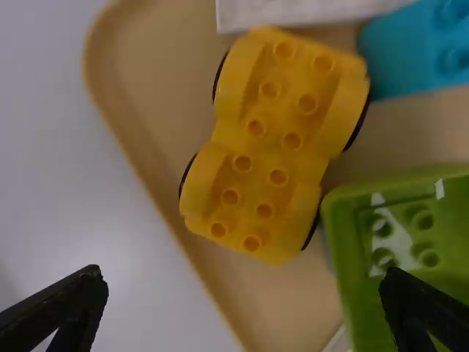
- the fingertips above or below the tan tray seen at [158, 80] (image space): Below.
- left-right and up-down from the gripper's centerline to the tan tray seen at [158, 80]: Left: 1.7 inches, up: 2.1 inches.
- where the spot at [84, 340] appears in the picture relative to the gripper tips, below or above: Below.
